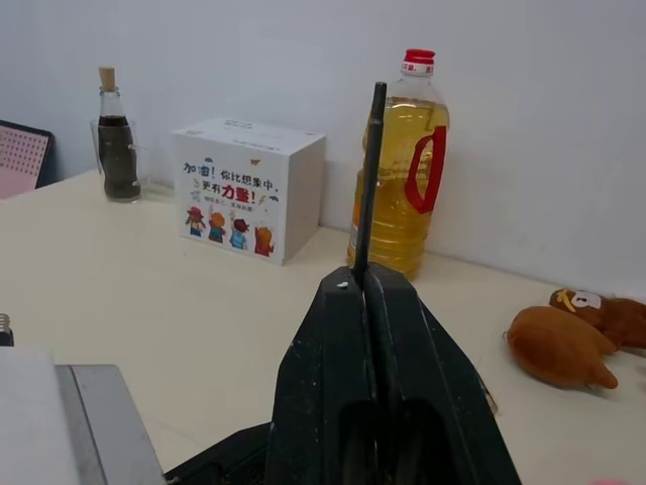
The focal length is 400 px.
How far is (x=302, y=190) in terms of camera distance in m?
0.52

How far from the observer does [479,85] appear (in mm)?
470

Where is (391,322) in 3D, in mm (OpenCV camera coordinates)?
(12, 14, 69)

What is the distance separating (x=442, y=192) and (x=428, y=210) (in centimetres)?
9.2

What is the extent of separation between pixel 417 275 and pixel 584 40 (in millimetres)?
317

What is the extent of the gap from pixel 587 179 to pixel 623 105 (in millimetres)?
85

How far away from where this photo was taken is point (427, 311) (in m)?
0.07

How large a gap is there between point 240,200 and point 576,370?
0.40m

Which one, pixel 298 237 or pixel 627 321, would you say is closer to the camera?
pixel 627 321

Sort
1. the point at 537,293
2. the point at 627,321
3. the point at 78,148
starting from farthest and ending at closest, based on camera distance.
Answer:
1. the point at 78,148
2. the point at 537,293
3. the point at 627,321

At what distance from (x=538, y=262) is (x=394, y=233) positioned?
0.703 feet

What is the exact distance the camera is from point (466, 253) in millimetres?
564

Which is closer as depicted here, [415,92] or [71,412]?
[71,412]

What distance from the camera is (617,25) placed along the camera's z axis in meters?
0.41

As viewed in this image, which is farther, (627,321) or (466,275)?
(466,275)

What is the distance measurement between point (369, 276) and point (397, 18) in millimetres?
480

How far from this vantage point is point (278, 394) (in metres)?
0.06

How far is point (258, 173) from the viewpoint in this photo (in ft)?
1.56

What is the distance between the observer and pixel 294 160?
468mm

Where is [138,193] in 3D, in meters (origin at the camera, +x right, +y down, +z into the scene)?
(-0.299, -0.079, 0.658)

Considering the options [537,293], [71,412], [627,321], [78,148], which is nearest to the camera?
[71,412]

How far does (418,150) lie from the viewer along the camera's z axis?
17.06 inches

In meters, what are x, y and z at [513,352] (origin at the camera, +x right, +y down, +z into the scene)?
(0.190, 0.109, 0.388)
